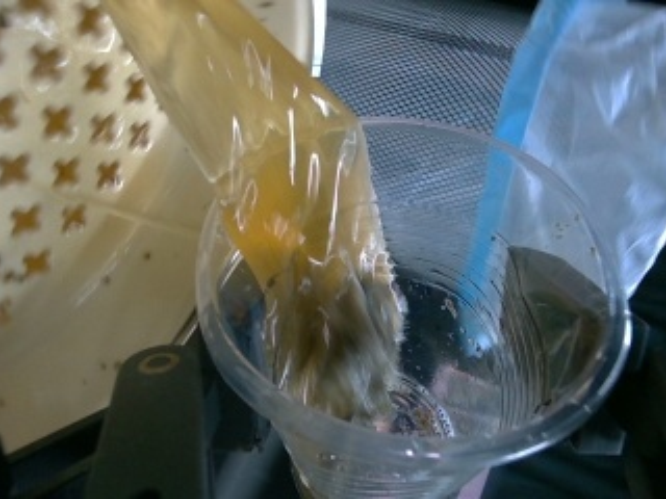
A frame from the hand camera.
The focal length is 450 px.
From point column 450, row 92, how far is point column 134, row 132, in inches?
Approximately 7.3 inches

Report the depth value at point column 560, row 107. (Unit: inches)
Approximately 8.3 inches

Estimate the camera's range to point column 450, row 92. (Unit: inches)
Approximately 9.8 inches

I want to know how far point column 633, row 233 is from the camera. (Unit: inches)
Approximately 8.0 inches

Which of these two is further from the camera: point column 134, row 132, point column 427, row 32?
Point column 427, row 32

Estimate how far from the lens point column 67, row 23 is. (Unit: inches)
Approximately 3.6 inches

Looking at this photo, what's the depth of point column 658, row 387, in inches?
Approximately 2.5 inches

